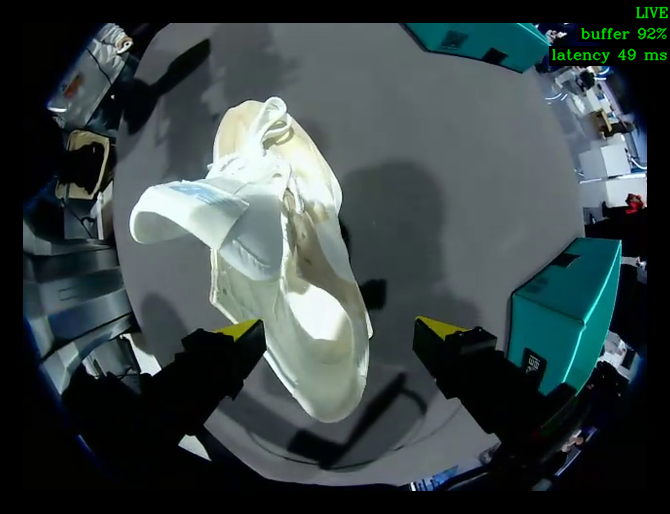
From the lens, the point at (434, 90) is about 200 mm away.
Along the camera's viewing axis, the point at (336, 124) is 205 mm out.
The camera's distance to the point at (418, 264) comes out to 217 mm.
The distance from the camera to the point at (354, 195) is 211 mm.
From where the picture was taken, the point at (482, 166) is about 208 mm away.
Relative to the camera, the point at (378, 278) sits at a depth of 218 mm.
